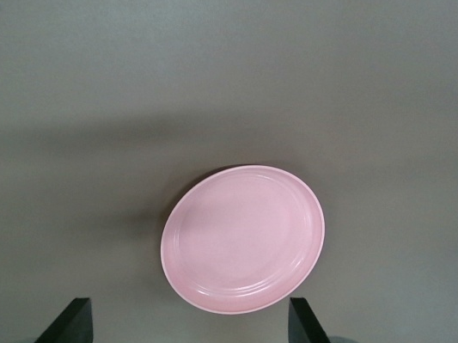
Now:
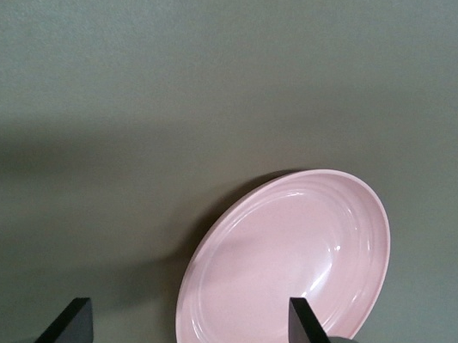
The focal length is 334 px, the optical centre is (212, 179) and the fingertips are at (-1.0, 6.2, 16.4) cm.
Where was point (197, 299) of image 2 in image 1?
[176, 240]
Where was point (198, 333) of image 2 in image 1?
[179, 264]
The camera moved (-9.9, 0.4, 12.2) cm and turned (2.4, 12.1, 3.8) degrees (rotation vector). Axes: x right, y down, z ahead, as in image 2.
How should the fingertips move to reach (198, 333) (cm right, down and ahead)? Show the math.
In image 1: (179, 264)
Lens distortion: small
Corrected for the turn = (179, 264) rotated by (-2.4, -12.1, -3.8) degrees = (111, 288)
Shift in x = 111 − 198 = -87 px
Pixels from centre = 111 − 212 = -101 px
Depth = (focal length × move right − pixels from centre × move ahead) ÷ shift = (334 × (-9.9) − (-101) × 12.2) ÷ (-87) = (-3306.6 − (-1232.2)) ÷ (-87) = -2074.4 ÷ (-87) = 23.8 cm
Right of the camera = (x − centre x) × depth ÷ focal length = (198 − 212) × 23.8 ÷ 334 = -1.0 cm
Down from the camera = (y − centre y) × depth ÷ focal length = (333 − 179) × 23.8 ÷ 334 = 11.0 cm
From the fingertips = (right, down, depth) − fingertips = (-1.0, 11.0, 23.8) − (-1.0, 6.2, 16.4) = (0.0, 4.8, 7.4) cm
Between the fingers? no
